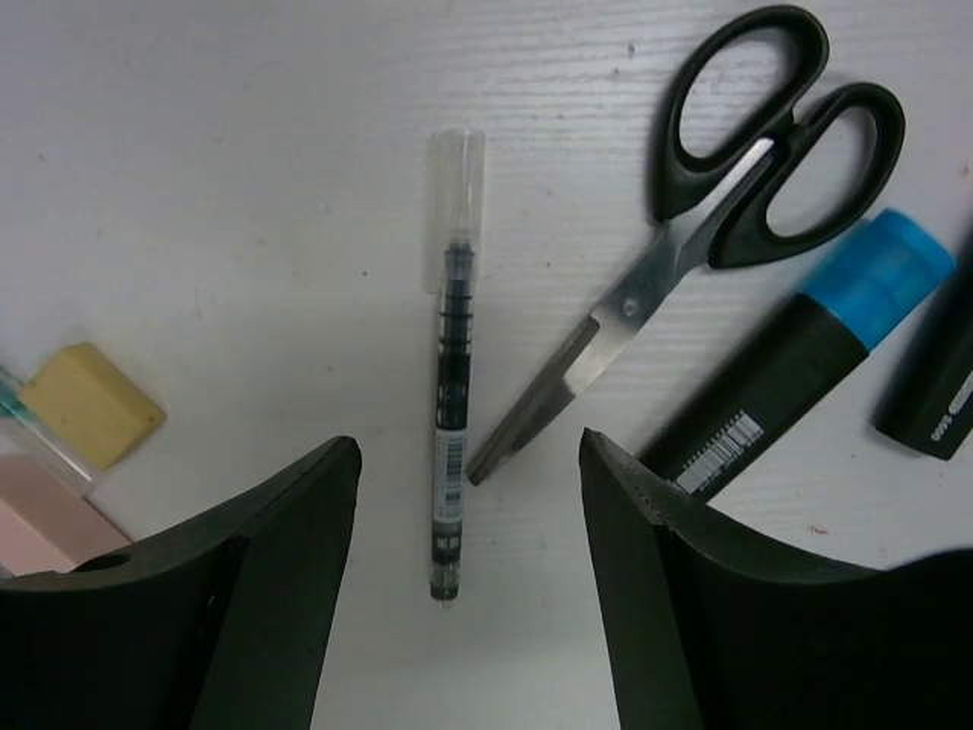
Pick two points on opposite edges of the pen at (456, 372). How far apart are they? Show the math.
Physical size: about 14.1 cm
Opposite edges: (454, 598), (459, 131)
Size in pixels = sqrt((459 - 454)^2 + (598 - 131)^2) = 467 px
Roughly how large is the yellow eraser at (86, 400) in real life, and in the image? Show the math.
Physical size: about 3.3 cm
Opposite edges: (46, 362), (134, 446)
Size in pixels = sqrt((134 - 46)^2 + (446 - 362)^2) = 122 px
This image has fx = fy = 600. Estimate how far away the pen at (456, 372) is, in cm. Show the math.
Depth = focal length * physical size / size in pixels = 600 * 14.1 / 467 = 18.1 cm
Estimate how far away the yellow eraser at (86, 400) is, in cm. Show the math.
Depth = focal length * physical size / size in pixels = 600 * 3.3 / 122 = 16.2 cm
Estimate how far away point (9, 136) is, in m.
0.164
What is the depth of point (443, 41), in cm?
15.9
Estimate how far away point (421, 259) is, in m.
0.172
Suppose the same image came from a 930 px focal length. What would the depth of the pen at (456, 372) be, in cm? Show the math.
Depth = focal length * physical size / size in pixels = 930 * 14.1 / 467 = 28.1 cm
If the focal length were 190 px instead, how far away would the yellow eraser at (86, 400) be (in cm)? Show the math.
Depth = focal length * physical size / size in pixels = 190 * 3.3 / 122 = 5.1 cm
